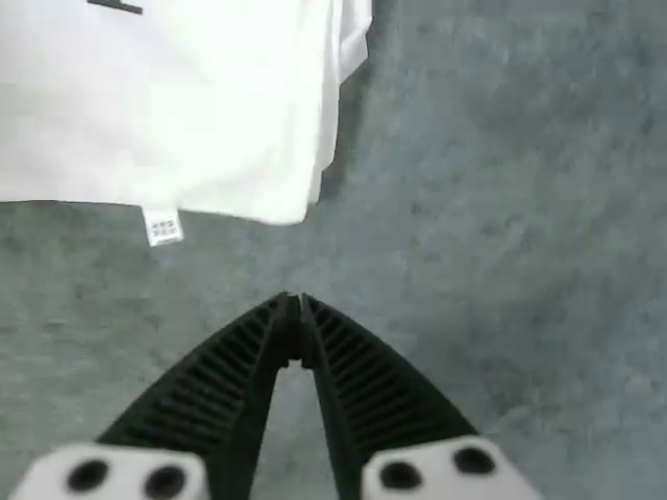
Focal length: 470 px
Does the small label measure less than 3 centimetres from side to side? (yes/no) yes
